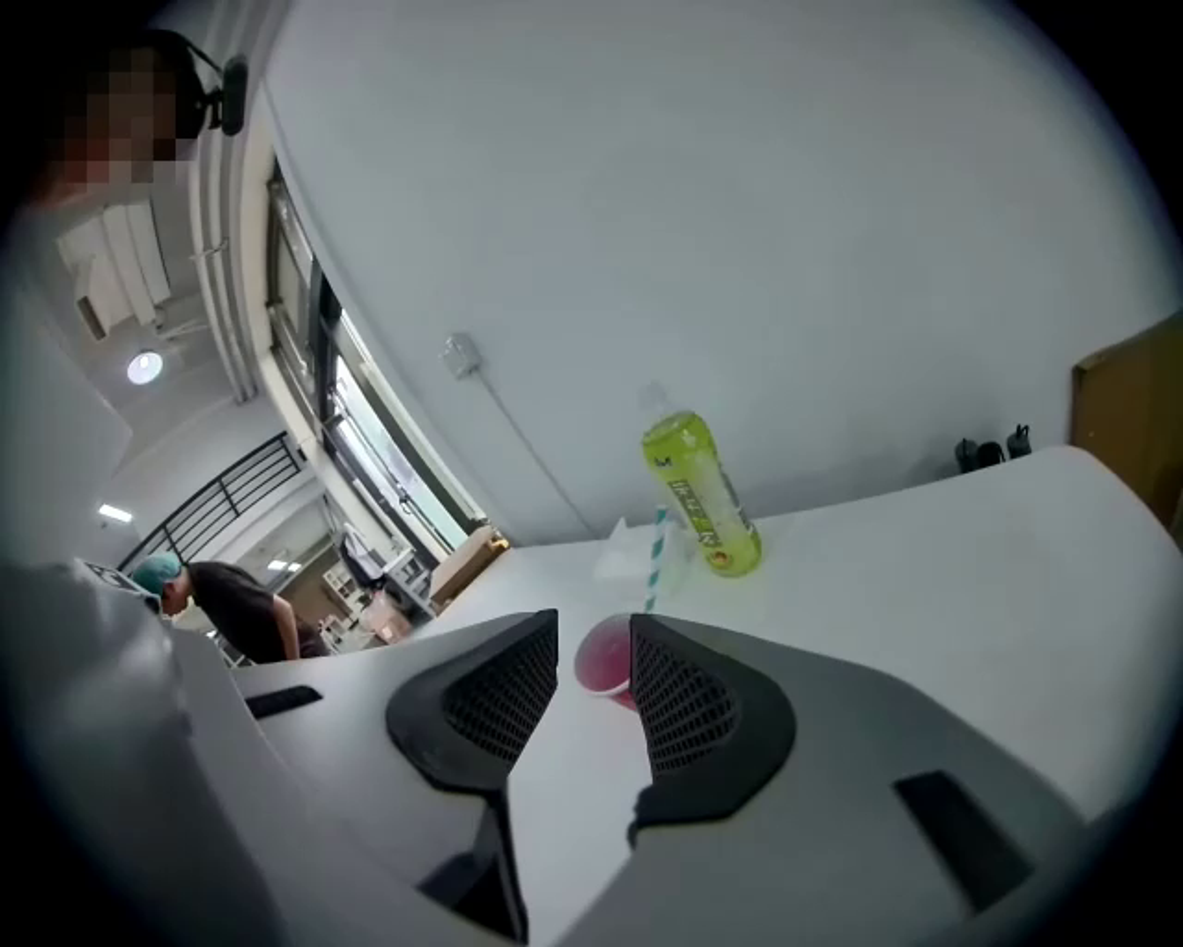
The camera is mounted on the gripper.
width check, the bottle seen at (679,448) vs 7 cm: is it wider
No
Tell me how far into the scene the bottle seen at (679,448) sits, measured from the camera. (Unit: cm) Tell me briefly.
The bottle seen at (679,448) has a depth from the camera of 22.5 cm.
